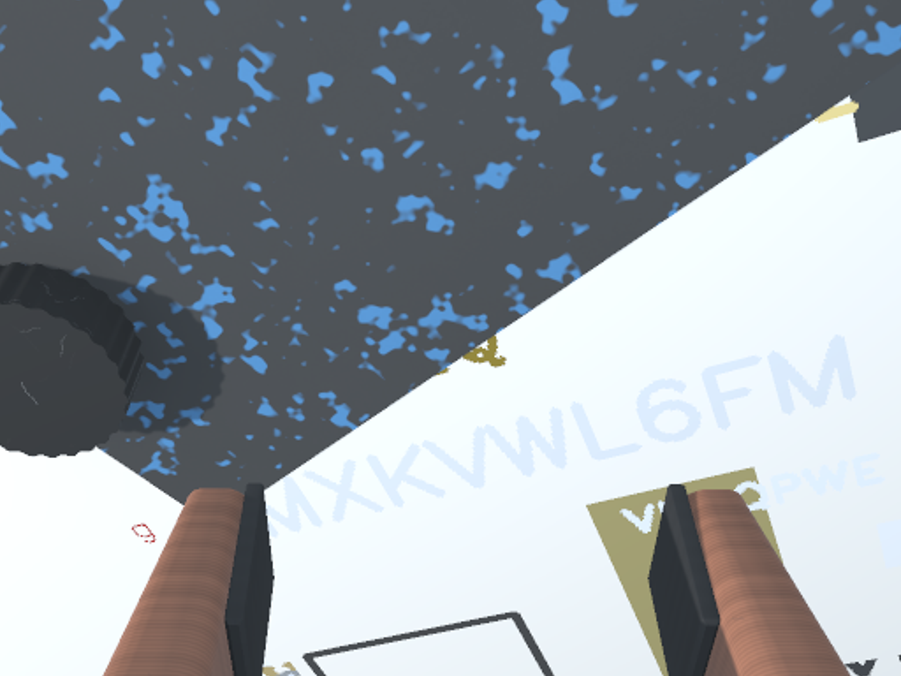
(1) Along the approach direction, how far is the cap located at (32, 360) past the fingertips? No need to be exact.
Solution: 8 centimetres
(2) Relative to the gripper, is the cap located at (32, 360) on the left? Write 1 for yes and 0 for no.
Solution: 1
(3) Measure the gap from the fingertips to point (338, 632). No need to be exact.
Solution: 17 centimetres
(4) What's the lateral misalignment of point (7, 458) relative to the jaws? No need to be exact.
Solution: 10 centimetres left
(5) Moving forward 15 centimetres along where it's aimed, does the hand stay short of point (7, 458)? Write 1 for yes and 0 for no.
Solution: 0
